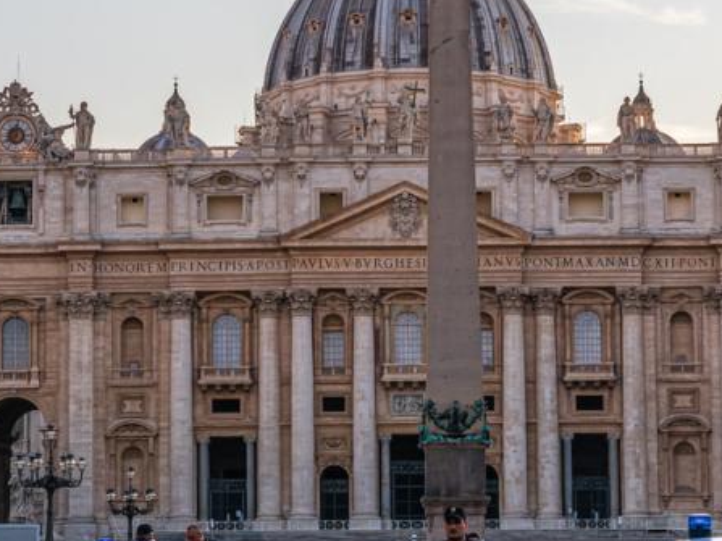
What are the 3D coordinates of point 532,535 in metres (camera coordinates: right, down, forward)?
(6.02, 9.31, 78.98)

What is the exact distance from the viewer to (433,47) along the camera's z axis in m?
30.2

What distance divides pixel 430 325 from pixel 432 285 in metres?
0.64

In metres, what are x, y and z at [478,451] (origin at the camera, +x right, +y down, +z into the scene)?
(1.53, 2.34, 29.17)

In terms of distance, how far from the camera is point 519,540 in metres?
77.7

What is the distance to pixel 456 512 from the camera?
62.9 ft

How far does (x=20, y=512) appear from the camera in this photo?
7905 cm

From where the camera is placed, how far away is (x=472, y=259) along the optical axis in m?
29.3

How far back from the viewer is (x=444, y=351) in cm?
2910

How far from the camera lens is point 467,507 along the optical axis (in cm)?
3028

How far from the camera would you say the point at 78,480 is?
62.8m

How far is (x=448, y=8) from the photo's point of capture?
3034cm

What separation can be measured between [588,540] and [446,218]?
50744 millimetres

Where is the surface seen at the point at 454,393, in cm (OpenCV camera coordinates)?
(121, 158, 2897)
